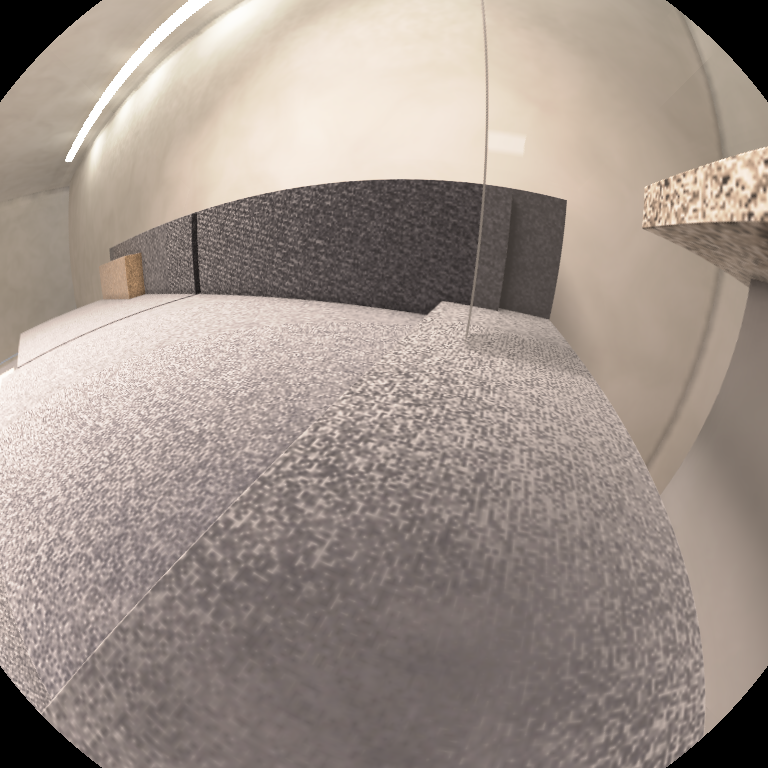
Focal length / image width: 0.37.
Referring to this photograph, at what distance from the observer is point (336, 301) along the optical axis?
72.2 cm

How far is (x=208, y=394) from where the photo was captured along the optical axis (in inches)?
11.35

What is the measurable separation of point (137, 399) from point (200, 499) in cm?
20.9

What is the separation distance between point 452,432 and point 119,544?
24.9 centimetres

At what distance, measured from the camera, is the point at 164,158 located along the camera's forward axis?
110.4 centimetres

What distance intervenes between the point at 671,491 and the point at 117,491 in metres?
0.577

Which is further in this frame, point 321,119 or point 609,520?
point 321,119

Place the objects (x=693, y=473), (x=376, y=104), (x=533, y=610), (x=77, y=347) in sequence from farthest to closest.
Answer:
(x=376, y=104) → (x=77, y=347) → (x=693, y=473) → (x=533, y=610)

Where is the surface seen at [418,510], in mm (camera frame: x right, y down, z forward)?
(17, 63, 132)

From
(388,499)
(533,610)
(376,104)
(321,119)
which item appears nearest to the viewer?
(533,610)

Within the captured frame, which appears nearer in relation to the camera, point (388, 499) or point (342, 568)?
point (342, 568)

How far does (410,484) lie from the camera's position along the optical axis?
148 millimetres

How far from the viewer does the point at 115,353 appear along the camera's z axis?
1.264ft

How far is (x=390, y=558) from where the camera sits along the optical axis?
10.8 centimetres

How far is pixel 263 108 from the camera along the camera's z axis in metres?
0.829

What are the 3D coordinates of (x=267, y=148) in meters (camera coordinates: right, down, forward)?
(-0.535, -1.082, 0.929)

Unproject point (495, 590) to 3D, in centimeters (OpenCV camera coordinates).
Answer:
(4.6, 8.6, 9.2)

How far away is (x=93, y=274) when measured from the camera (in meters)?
2.089

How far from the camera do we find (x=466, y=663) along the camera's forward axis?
0.064 metres

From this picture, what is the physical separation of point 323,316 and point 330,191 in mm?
333

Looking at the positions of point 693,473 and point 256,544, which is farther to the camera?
point 693,473

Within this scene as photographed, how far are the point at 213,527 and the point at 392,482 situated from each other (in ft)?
0.316

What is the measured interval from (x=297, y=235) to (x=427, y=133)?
626 millimetres
